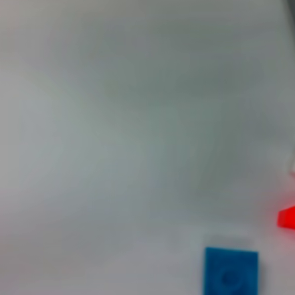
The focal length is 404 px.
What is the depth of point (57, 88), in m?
0.29
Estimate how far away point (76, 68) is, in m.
0.29
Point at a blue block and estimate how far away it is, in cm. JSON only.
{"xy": [231, 271], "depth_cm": 25.6}
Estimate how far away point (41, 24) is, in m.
0.30
